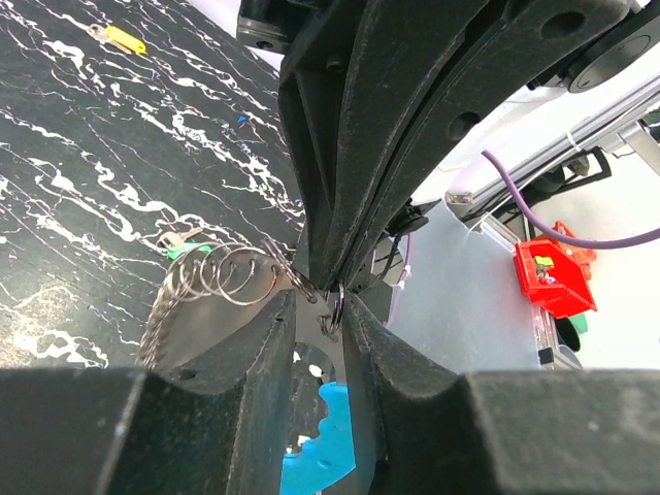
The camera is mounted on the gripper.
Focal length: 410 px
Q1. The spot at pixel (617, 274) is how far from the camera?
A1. 228.9 cm

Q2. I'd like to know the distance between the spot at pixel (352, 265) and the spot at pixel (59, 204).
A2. 35.3 cm

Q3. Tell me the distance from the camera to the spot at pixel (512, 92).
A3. 10.1 cm

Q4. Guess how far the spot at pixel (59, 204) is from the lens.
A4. 38.0 cm

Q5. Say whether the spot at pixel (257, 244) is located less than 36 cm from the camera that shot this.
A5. nope

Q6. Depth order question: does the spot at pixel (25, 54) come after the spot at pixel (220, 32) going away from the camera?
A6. nope

